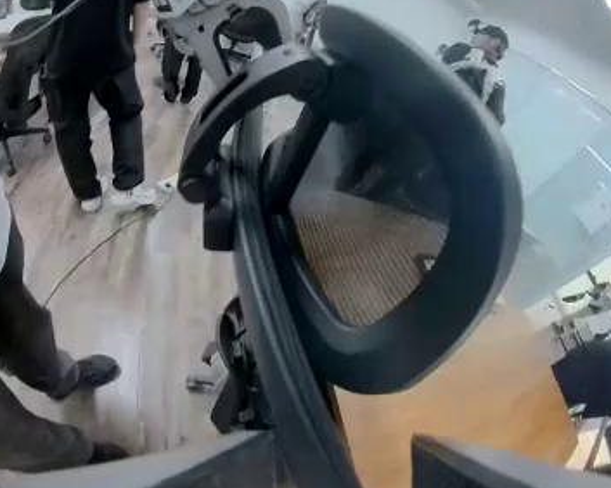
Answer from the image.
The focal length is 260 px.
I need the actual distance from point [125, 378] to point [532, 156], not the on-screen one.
Roughly 407.4 cm.
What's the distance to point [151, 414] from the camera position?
Roughly 79.4 cm.
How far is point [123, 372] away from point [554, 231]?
Roughly 373.7 cm.
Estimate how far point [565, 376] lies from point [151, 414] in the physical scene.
Roughly 175.1 cm.
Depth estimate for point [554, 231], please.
Roughly 215.5 cm.
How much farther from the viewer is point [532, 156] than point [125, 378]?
Roughly 162.2 cm.
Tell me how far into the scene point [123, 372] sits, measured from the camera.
Roughly 86.1 cm.
